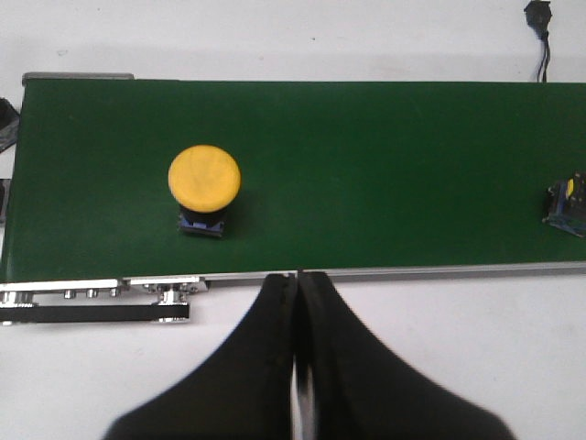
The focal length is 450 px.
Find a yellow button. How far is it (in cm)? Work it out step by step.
Pixel: (204, 173)
Edges: (168, 178), (240, 178)
Span in pixels = 240 - 168 = 72 px
True span ≈ 4.0 cm
Depth = focal length × true span / span in pixels = 450 × 4.0 / 72 = 25.0 cm
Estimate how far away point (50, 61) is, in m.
0.41
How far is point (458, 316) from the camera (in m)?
0.38
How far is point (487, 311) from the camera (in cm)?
38.2
